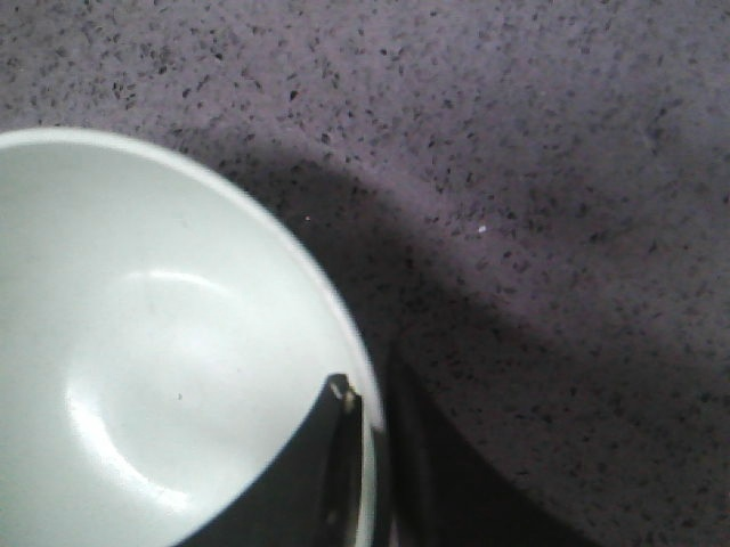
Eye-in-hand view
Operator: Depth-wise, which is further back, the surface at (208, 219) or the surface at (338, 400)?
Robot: surface at (208, 219)
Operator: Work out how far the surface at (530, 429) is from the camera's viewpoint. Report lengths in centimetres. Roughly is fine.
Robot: 16
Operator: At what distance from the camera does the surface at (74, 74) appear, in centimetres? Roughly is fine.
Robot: 18
